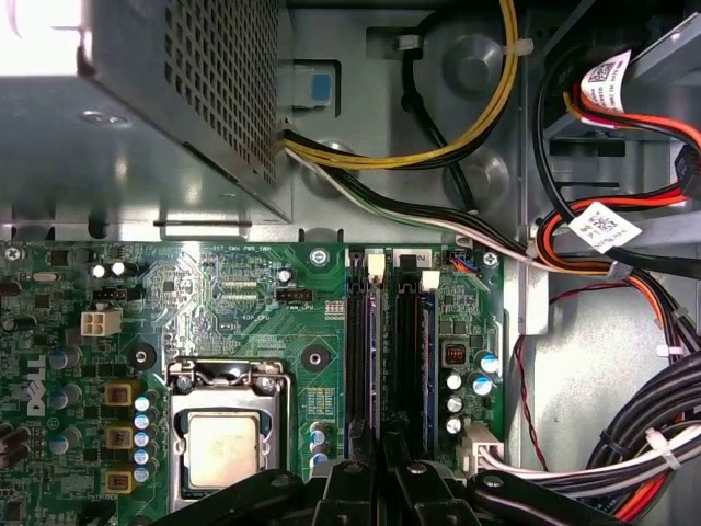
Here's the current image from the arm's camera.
How long would a straight line from the spot at (514,145) to the spot at (657,233) be?
1: 10 centimeters 2: 17 centimeters 3: 6 centimeters
Answer:
1: 10 centimeters
In this picture, how far from the camera is the spot at (320,418)?
1: 29 centimeters 2: 18 centimeters 3: 71 centimeters 4: 45 centimeters
Answer:
2: 18 centimeters
What's the 3D distance the spot at (678,465) to the spot at (299,468)?
1: 13 centimeters 2: 9 centimeters
Answer:
1: 13 centimeters
Work out how far the spot at (495,22) is from the camera's viewpoint.
1: 19 centimeters 2: 114 centimeters 3: 63 centimeters 4: 35 centimeters
Answer:
1: 19 centimeters
the depth at the spot at (657,233)?
1: 11 centimeters 2: 6 centimeters
Answer:
1: 11 centimeters
Less than 30 centimeters between the lens and the spot at (75,462)?
1: No 2: Yes
Answer:
2: Yes
what depth is the spot at (678,465) at
1: 21 centimeters 2: 13 centimeters
Answer:
2: 13 centimeters
How much distance separates the camera from the spot at (299,468)?
1: 18 centimeters 2: 11 centimeters
Answer:
1: 18 centimeters
